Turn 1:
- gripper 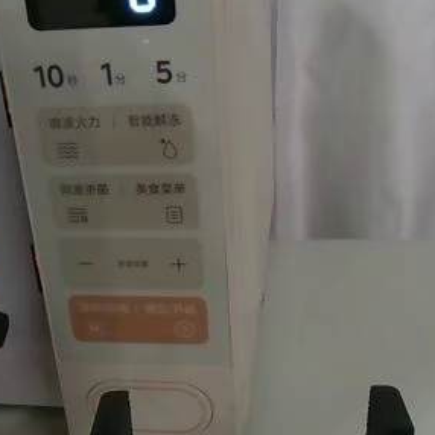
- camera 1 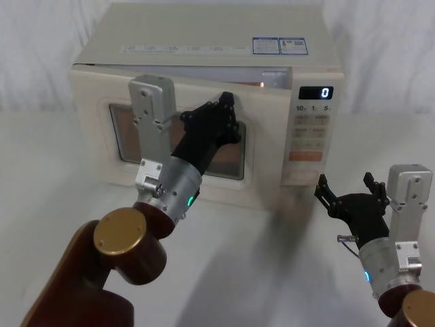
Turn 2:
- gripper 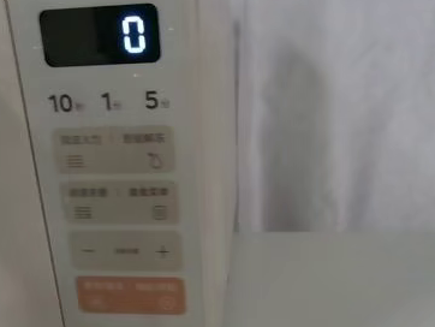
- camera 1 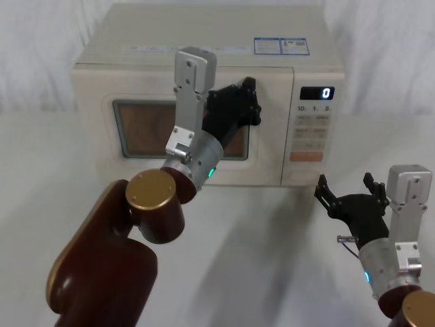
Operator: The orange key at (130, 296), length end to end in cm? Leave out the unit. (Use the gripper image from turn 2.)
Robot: 5.9
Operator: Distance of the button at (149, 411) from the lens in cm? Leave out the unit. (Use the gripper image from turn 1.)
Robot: 27.1
